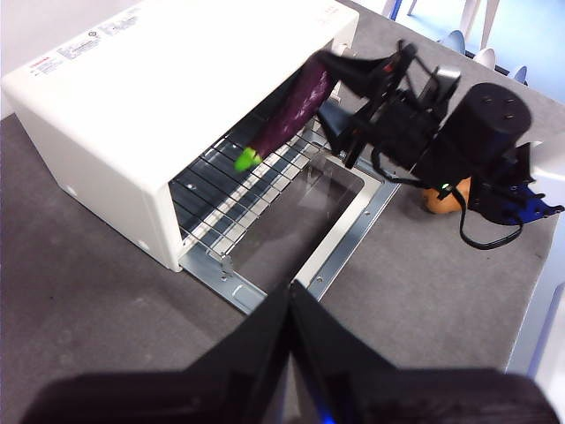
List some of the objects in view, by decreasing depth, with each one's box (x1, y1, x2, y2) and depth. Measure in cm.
1. orange toy: [422, 178, 471, 214]; 57.8 cm
2. white toaster oven: [3, 0, 396, 313]; 37.2 cm

